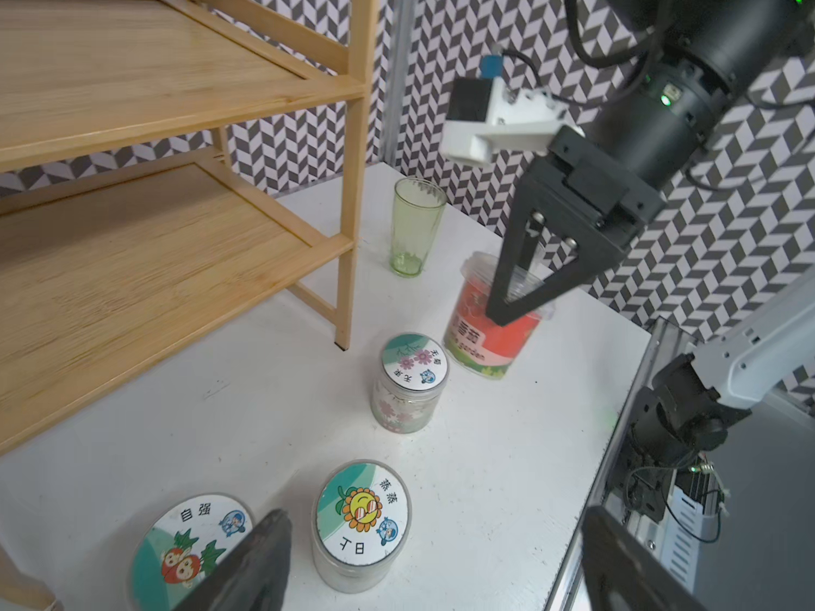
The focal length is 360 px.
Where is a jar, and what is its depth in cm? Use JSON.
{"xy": [410, 381], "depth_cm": 39.2}
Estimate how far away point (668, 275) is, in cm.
67.4
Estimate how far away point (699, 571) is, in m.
0.413
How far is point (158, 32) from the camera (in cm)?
27.9
